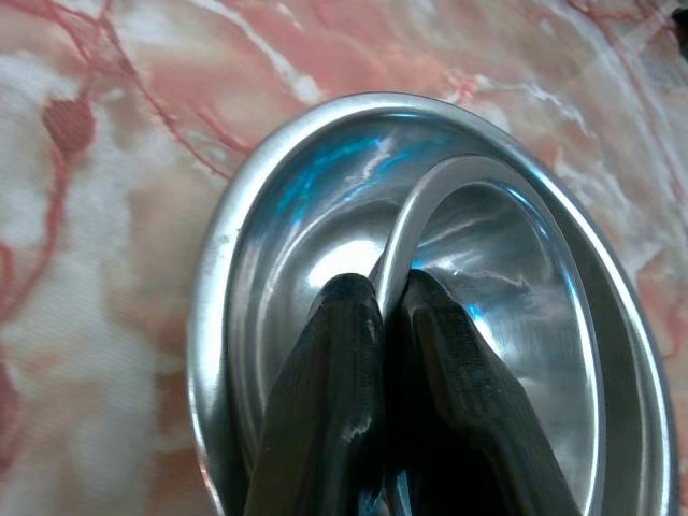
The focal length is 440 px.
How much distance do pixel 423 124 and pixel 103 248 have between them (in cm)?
11.0

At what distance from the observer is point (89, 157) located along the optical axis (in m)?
0.13

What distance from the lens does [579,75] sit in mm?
363

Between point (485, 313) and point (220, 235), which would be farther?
point (485, 313)

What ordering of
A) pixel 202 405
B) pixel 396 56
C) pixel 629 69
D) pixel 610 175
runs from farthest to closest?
pixel 629 69, pixel 610 175, pixel 396 56, pixel 202 405

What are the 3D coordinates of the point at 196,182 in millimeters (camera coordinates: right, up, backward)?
(-50, 25, -146)

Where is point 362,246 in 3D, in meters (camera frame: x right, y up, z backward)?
(0.005, 0.004, -0.155)

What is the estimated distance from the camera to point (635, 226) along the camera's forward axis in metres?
0.30

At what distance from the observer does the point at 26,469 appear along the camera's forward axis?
98 mm

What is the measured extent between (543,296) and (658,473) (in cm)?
6.7

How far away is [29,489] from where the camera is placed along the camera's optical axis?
9.7cm

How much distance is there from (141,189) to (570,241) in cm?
15.7

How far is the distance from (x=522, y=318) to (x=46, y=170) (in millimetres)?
164

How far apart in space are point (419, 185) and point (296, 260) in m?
0.05

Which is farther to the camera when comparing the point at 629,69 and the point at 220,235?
the point at 629,69

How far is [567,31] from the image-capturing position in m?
0.39

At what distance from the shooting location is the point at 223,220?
11.3 centimetres

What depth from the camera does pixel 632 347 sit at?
0.17 metres

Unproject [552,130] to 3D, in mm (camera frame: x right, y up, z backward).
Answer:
(138, 86, -295)

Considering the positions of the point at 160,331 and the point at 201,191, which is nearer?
the point at 160,331

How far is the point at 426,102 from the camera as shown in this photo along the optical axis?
0.16 meters

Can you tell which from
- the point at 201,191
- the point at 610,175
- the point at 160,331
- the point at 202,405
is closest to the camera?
the point at 202,405

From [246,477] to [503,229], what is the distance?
0.12 m
